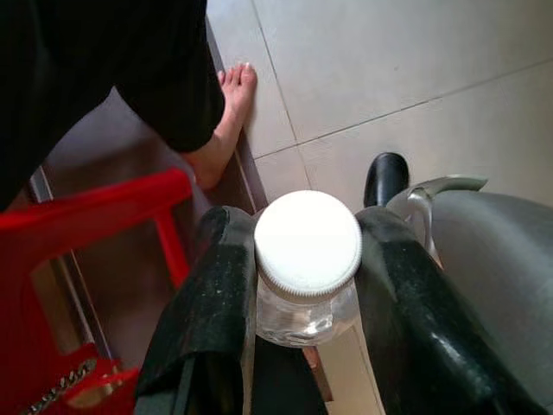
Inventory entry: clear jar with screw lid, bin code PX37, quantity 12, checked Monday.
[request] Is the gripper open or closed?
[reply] The gripper is closed on an object held between its black fingers.
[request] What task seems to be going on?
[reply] A clear container with a lid seems to be being picked up or carried.
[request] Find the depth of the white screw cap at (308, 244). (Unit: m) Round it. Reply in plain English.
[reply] That's 0.09 meters.
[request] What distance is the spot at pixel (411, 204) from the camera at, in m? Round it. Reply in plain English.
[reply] 0.32 meters from the camera.
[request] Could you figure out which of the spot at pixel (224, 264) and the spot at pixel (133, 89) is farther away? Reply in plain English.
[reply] It would be the spot at pixel (133, 89).
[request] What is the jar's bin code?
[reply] PX37
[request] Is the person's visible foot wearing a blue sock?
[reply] No, the visible foot is bare.
